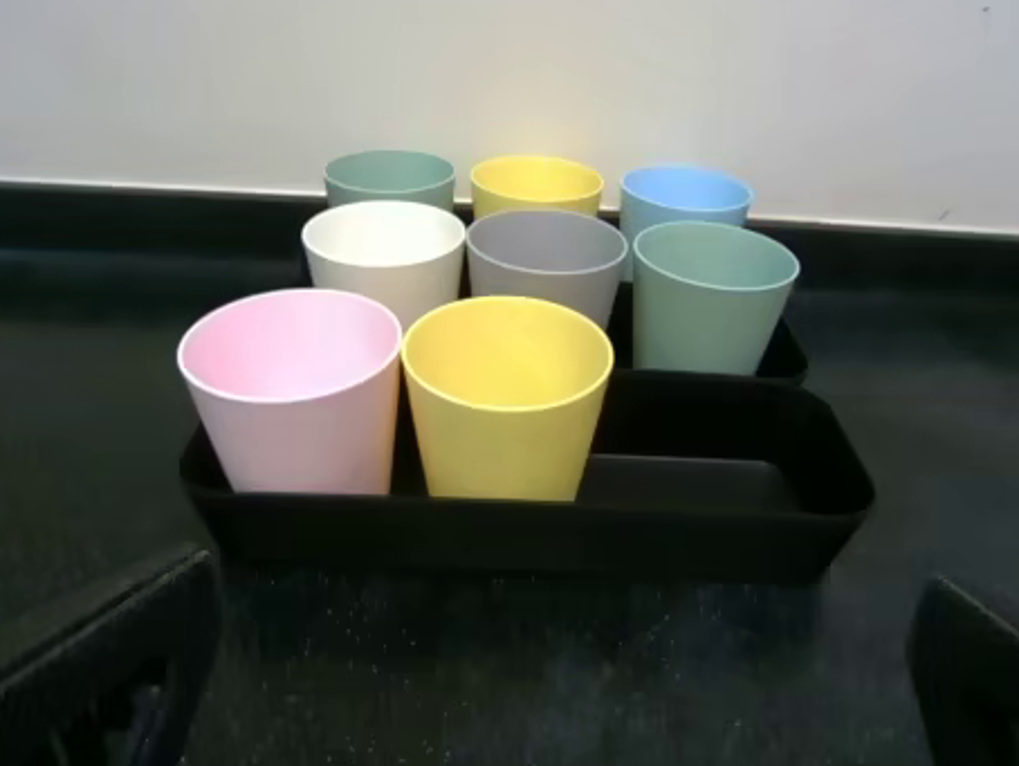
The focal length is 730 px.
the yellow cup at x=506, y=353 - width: 6.5 centimetres
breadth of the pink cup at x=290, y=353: 6.7 centimetres
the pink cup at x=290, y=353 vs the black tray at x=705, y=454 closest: the pink cup
